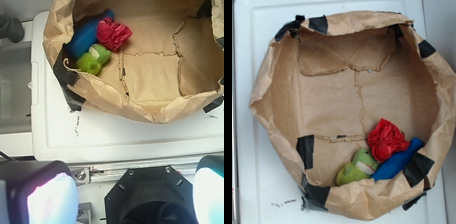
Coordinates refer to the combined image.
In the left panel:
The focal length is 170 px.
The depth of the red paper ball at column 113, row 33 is 264 millimetres.
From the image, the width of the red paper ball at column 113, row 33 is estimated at 49 millimetres.
